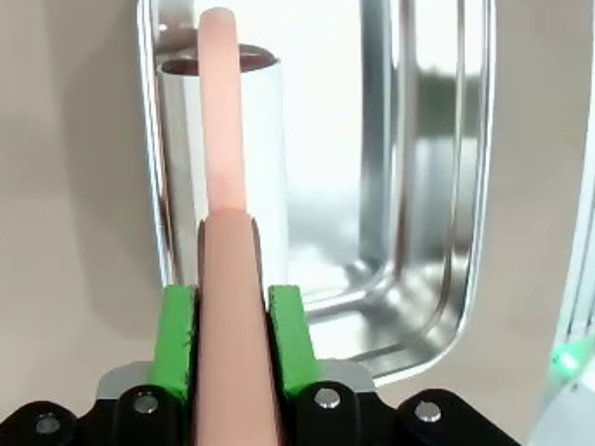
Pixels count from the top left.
<question>How do the spot at pixel 6,280 and the spot at pixel 254,122 compare, which is closer to the camera?</question>
<answer>The spot at pixel 254,122.</answer>
<question>what is distance of the pan seen at 453,165 to the camera</question>
<answer>253 mm.</answer>
<question>How far away does the spot at pixel 429,337 sit from the point where this was shot?</question>
<answer>271 mm.</answer>
<question>At what distance from the camera does the spot at pixel 490,243 appear?</question>
<answer>330 mm.</answer>
<question>Work out how far the spot at pixel 129,288 is from the camera's viewpoint.</question>
<answer>264 mm.</answer>
<question>How far back from the lens is the spot at pixel 174,137?</question>
<answer>193 mm.</answer>
<question>What's the camera depth reading for the spot at pixel 120,393?</question>
<answer>110 mm.</answer>
